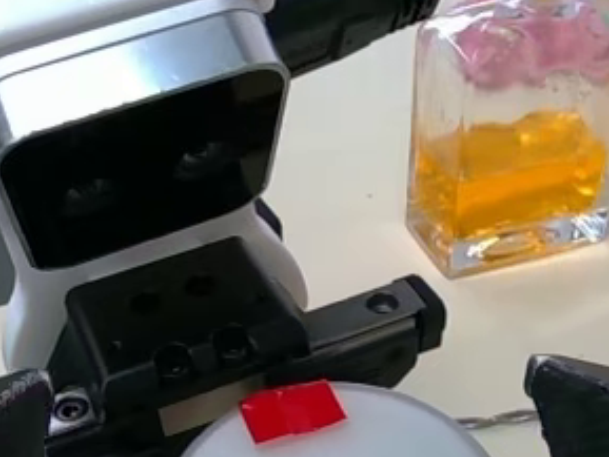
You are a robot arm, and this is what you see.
For the surface at (x=477, y=310) and the surface at (x=79, y=405), how much farther from the camera is the first? 286 millimetres.
Q: distance between the surface at (x=266, y=62) and the surface at (x=79, y=405)? 60 millimetres.
I need to know: is the surface at (x=175, y=316) over 200 millimetres from the camera? Yes or no? No.
